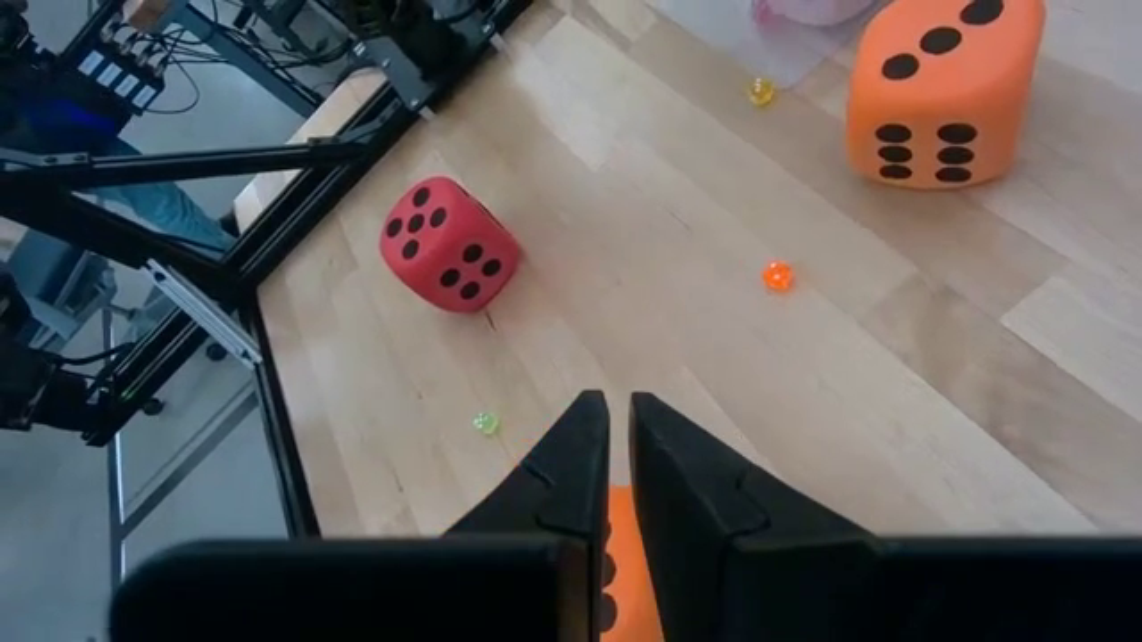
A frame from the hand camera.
Question: To move the orange bead located at (778, 273) onto the spot of the die located at (450, 250) by the shortest path, which way does it go in the image, left or right?
Answer: Left

Question: If the robot was trying to centre the orange bead located at (778, 273), did its aim overshoot to the left?
Answer: Yes

